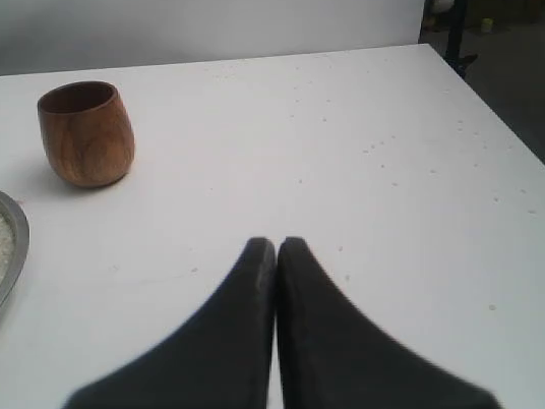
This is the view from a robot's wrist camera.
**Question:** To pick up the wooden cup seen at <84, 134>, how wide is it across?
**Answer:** The span of the wooden cup seen at <84, 134> from edge to edge is 3 inches.

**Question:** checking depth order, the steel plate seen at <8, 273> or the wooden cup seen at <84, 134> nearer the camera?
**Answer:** The steel plate seen at <8, 273> and the wooden cup seen at <84, 134> differ in depth, and the closer of them is the steel plate.

